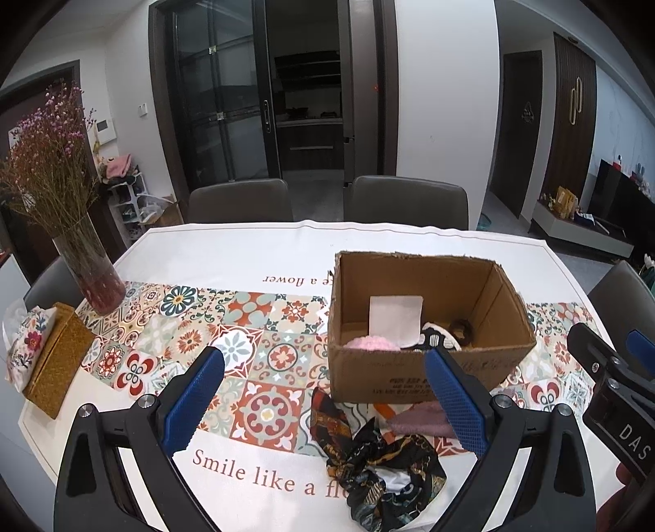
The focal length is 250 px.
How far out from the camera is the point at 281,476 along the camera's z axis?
24.4 cm

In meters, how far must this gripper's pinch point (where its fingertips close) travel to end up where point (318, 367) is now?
0.263

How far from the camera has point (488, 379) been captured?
24.3 centimetres

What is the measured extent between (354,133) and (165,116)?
135.0cm

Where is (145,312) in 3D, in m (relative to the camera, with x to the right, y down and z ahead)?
(-0.415, 0.080, 0.472)

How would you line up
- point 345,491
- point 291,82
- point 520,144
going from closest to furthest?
1. point 345,491
2. point 520,144
3. point 291,82

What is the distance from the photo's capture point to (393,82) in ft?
3.252

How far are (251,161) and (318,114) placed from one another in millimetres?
2172

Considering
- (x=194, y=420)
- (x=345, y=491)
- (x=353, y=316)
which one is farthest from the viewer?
(x=353, y=316)

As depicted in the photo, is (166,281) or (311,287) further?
(166,281)

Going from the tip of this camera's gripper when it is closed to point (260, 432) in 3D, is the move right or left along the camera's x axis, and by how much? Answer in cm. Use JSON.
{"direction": "left", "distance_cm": 8.8}

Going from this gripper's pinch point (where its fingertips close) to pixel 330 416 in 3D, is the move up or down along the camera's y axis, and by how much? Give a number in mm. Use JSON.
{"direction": "down", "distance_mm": 144}

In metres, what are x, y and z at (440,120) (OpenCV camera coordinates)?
(0.637, -0.867, 1.076)

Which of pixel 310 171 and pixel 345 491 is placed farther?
pixel 310 171

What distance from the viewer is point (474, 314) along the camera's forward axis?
36.4 cm

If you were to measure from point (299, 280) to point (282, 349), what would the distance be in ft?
0.562

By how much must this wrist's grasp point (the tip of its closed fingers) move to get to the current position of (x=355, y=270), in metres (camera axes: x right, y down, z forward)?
(0.043, -0.045, 0.213)

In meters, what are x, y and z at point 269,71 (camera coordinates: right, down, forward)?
(-0.328, -1.239, 1.106)

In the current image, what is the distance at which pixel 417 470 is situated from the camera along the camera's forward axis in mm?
219

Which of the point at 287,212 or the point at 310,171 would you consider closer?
the point at 287,212

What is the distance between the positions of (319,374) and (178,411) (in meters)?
0.318

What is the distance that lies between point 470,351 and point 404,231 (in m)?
0.504

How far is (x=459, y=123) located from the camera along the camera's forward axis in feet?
3.472

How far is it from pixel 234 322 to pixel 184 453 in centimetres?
25.9

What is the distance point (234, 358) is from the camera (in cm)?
38.9

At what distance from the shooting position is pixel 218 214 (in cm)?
76.7

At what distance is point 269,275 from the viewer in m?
0.549
